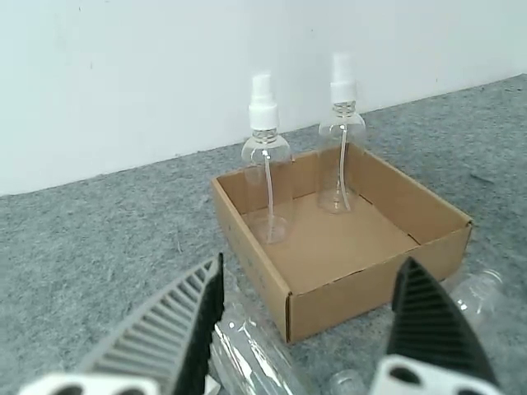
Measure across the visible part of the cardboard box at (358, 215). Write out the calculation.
True size ≈ 16.7 cm
Opposite edges: (242, 266), (423, 187)
Size in the image = sqrt((423 - 242)^2 + (266 - 187)^2) = 197 px
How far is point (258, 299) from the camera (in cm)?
28.8
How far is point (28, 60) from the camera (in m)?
0.376
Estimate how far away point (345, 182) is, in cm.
38.0
